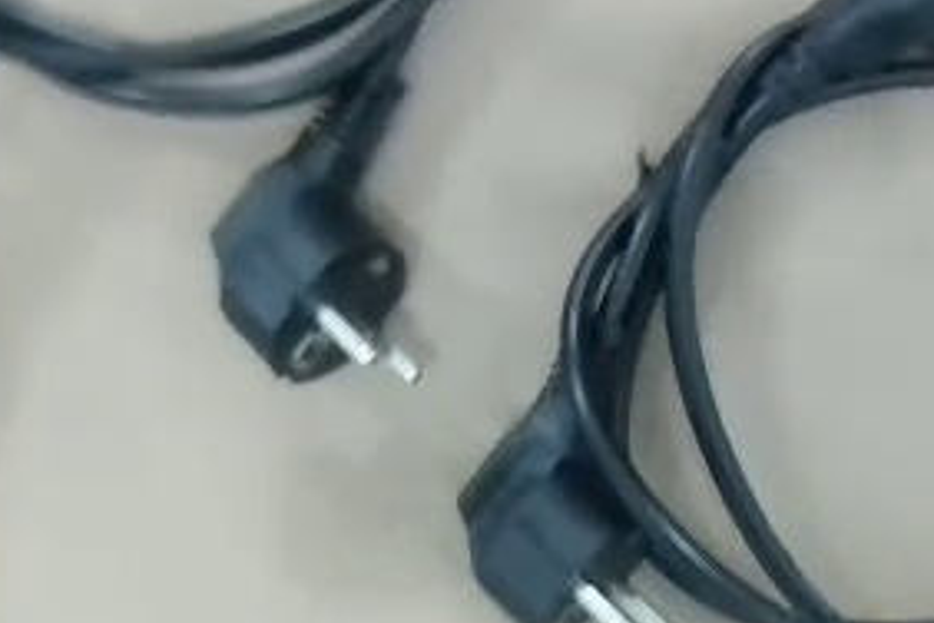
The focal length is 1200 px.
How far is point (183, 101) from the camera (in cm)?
23.8
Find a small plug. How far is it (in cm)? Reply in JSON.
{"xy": [551, 541], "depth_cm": 24.2}
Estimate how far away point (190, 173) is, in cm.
26.1
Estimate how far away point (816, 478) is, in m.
0.27
